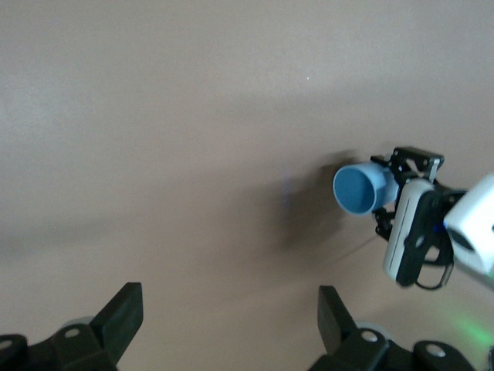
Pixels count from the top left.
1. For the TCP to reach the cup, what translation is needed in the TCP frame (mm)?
right: 159; up: 43; forward: 237
